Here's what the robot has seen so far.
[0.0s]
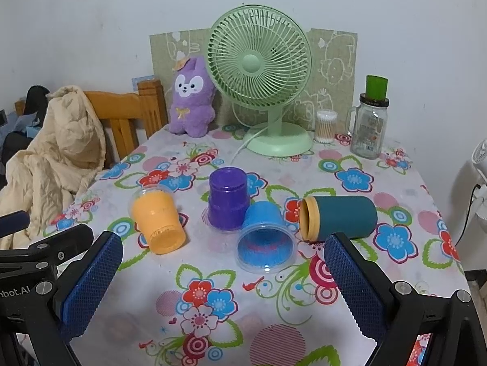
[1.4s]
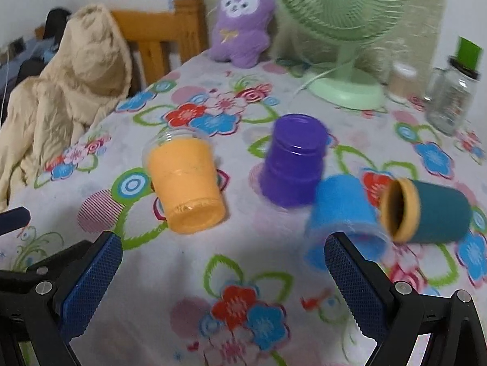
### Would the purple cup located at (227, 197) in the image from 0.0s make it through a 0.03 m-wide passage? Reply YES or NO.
NO

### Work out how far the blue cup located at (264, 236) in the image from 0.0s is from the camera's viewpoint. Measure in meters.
0.339

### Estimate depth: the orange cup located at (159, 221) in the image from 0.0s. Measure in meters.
0.316

